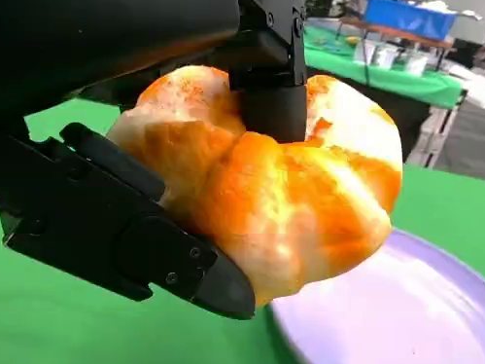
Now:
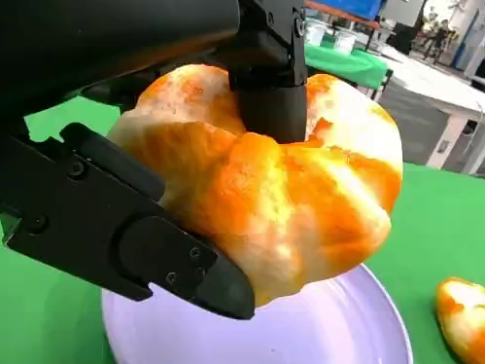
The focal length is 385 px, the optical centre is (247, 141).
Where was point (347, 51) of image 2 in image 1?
[419, 72]
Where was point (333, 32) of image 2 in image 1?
[399, 54]
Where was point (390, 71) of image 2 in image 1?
[464, 91]
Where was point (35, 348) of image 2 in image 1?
[220, 342]
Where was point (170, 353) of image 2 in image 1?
[330, 352]
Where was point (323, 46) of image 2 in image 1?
[393, 69]
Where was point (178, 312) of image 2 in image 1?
[326, 317]
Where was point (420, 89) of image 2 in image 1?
out of view
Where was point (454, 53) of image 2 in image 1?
out of view
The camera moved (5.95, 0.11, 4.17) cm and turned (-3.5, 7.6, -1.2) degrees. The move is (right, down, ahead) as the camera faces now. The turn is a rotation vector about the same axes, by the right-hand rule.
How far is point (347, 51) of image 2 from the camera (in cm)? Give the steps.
Match in image 1: (419, 72)
Lens distortion: small
With the camera's turn undone = (419, 72) rotated by (3.5, -7.6, 1.2) degrees = (364, 54)
Parallax in x = 364 - 347 = 17 px
Pixels from centre = 364 - 247 = 117 px
Depth = (focal length * move right - pixels from centre * move ahead) / parallax = (385 * 5.95 - 117 * 4.17) / 17 = (2290.75 - 487.89) / 17 = 1802.86 / 17 = 106.1 cm
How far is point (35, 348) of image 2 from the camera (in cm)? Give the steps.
Match in image 1: (220, 342)
Lens distortion: small
With the camera's turn undone = (220, 342) rotated by (3.5, -7.6, 1.2) degrees = (166, 315)
Parallax in x = 166 - 35 = 131 px
Pixels from centre = 166 - 247 = -81 px
Depth = (focal length * move right - pixels from centre * move ahead) / parallax = (385 * 5.95 - (-81) * 4.17) / 131 = (2290.75 - (-337.77)) / 131 = 2628.52 / 131 = 20.1 cm
